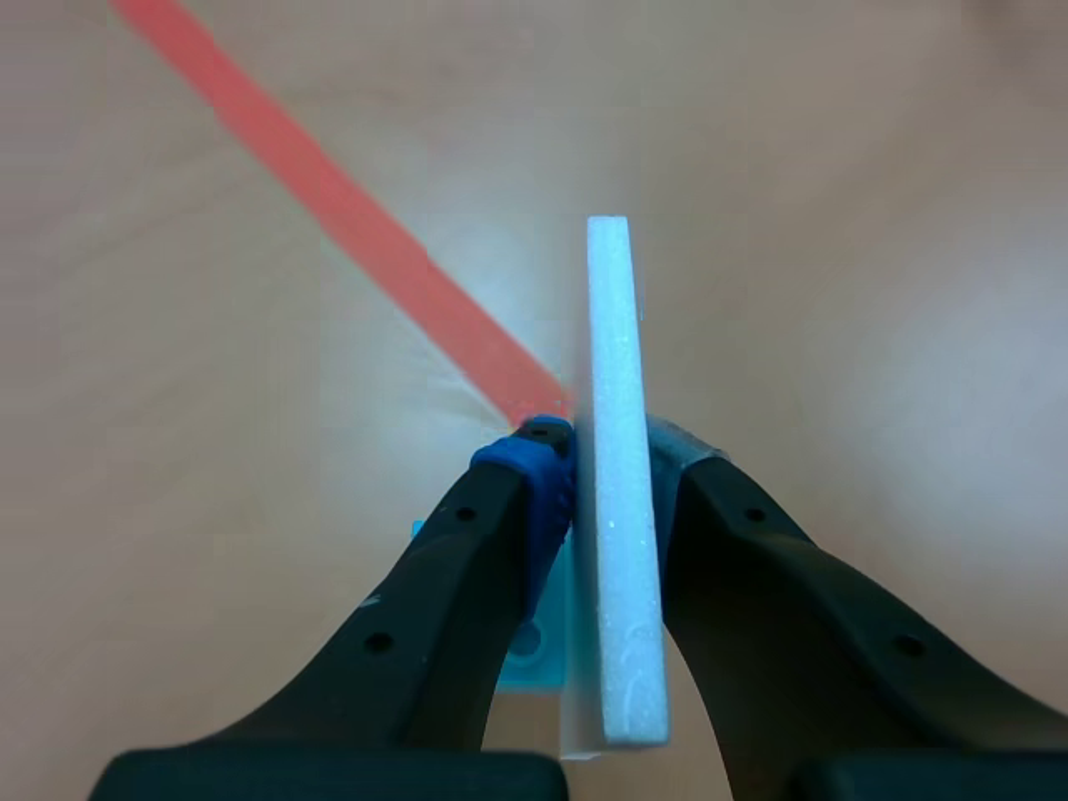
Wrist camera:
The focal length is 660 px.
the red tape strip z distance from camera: 20.0 cm.
